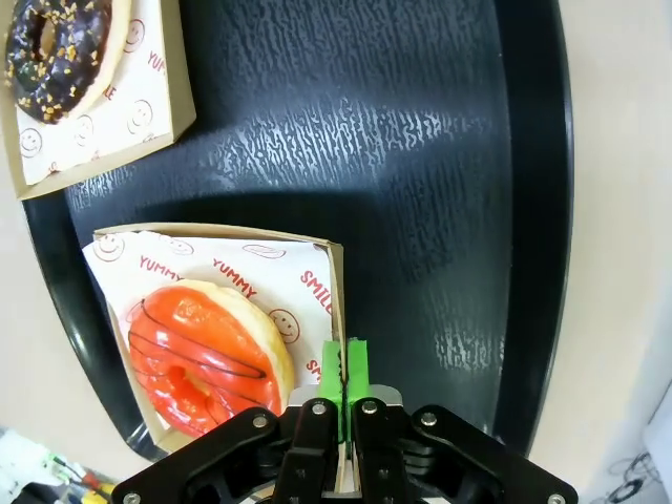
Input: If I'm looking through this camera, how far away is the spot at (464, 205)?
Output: 15.9 cm.
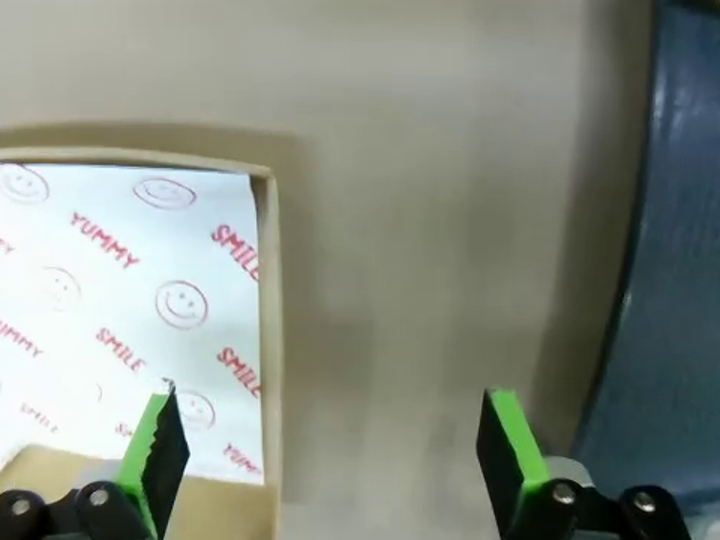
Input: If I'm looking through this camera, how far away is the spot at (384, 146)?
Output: 15.1 cm.
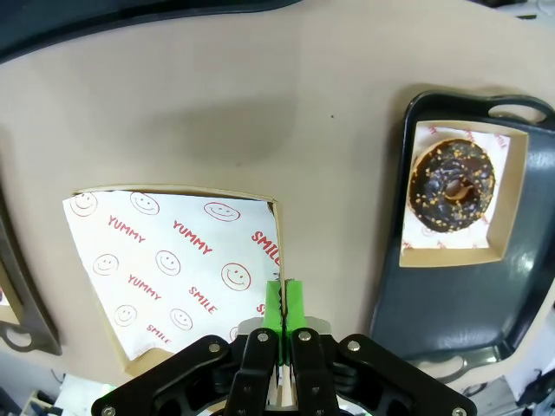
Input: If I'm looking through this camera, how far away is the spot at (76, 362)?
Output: 45.6 cm.
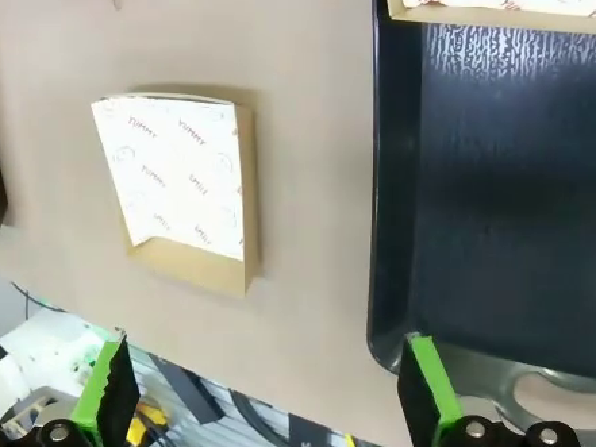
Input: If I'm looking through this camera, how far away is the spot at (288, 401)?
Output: 42.2 cm.
